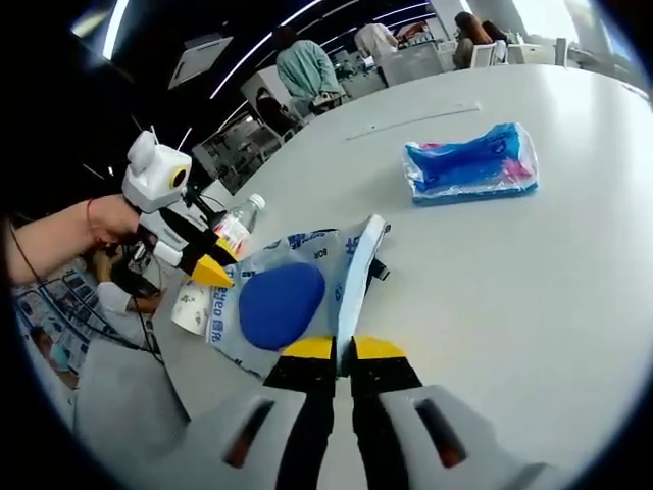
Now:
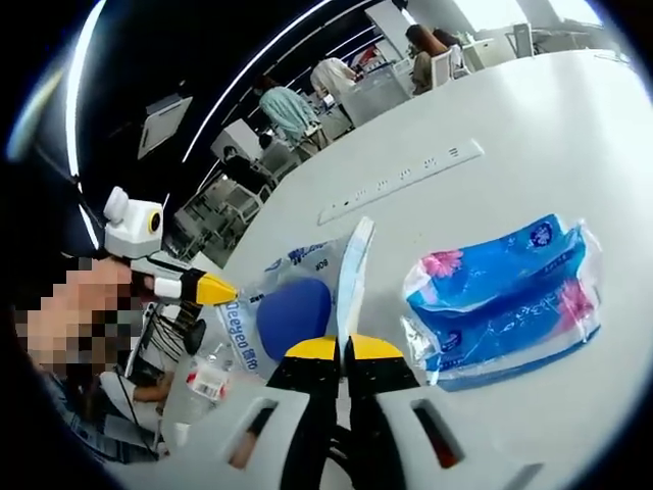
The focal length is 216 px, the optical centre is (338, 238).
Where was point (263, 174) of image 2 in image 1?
[290, 118]
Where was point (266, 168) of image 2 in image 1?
[297, 112]
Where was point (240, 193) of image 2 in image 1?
[264, 134]
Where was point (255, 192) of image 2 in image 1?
[280, 134]
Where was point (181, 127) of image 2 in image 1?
[216, 64]
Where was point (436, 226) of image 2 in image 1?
[434, 137]
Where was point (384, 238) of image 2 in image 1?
[398, 143]
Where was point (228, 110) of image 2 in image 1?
[264, 55]
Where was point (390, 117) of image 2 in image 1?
[421, 83]
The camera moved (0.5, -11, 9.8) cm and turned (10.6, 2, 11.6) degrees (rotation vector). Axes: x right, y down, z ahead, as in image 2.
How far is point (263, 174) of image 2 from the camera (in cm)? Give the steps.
In image 1: (290, 118)
Lens distortion: too large to triangulate
Depth by eye ≈ 296.5 cm
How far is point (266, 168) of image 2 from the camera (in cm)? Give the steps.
In image 1: (297, 112)
Lens distortion: too large to triangulate
Depth by eye ≈ 279.3 cm
